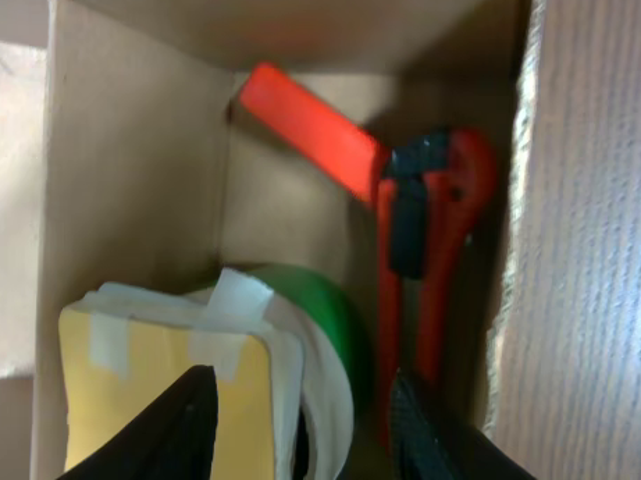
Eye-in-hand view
The distance from the fingertips to the small brown cardboard box @ (182, 194) is 13.6 centimeters.
